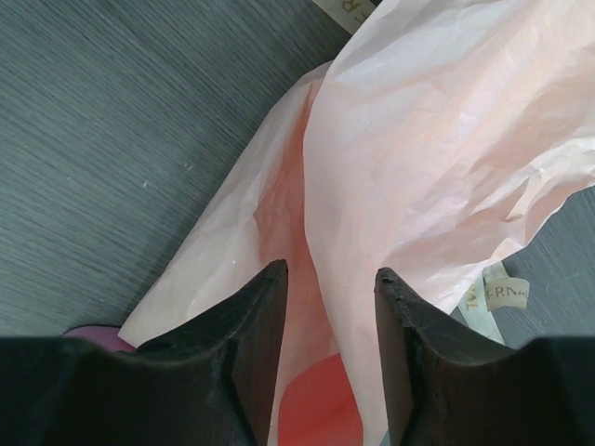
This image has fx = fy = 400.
Camera-to-spot at pixel (306, 312) range?

roughly 0.210 m

Of the two, the spot at pixel (76, 56) and the spot at pixel (247, 98), which one is farther back?

the spot at pixel (247, 98)

Depth to the spot at pixel (49, 295), please.

roughly 0.225 m

How far are the spot at pixel (387, 347) and the spot at pixel (49, 295) from each other?

roughly 0.197 m

